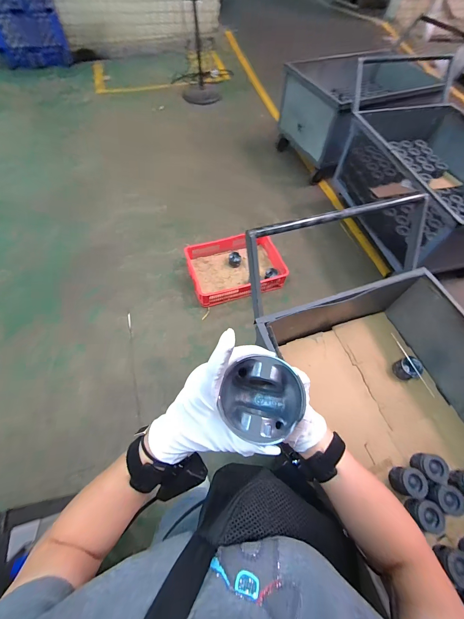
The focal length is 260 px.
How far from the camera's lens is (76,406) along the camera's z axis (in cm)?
130.7

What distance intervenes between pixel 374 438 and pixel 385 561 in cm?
80.9

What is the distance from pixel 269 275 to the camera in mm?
1735

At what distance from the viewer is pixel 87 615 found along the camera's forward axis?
198 mm

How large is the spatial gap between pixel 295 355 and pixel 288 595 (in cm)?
97.9

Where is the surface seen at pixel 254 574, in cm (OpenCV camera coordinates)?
(2.0, 23.2, 22.8)

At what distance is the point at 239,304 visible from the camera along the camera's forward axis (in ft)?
5.382

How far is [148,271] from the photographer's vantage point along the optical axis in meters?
1.906

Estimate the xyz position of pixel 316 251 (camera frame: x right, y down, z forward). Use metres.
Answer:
(0.621, -0.428, 1.909)

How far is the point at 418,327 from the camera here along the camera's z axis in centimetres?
114.7

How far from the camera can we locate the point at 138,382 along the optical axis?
1.447 m

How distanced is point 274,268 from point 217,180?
145.7 centimetres

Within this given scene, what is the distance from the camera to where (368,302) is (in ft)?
4.172

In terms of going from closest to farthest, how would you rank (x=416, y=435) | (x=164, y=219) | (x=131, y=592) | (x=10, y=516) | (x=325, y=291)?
(x=131, y=592)
(x=10, y=516)
(x=416, y=435)
(x=325, y=291)
(x=164, y=219)

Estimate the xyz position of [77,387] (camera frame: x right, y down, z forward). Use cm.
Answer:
(-85.3, 42.9, 143.4)

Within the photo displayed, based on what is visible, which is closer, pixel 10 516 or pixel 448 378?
pixel 10 516

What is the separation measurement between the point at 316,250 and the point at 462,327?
109.1cm

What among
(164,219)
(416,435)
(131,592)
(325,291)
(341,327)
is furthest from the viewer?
(164,219)

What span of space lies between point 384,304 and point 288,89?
1.890 meters

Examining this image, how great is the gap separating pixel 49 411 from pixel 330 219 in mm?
1587

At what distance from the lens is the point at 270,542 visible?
25.1 cm

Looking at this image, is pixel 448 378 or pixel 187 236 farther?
pixel 187 236

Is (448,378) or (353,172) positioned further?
(353,172)
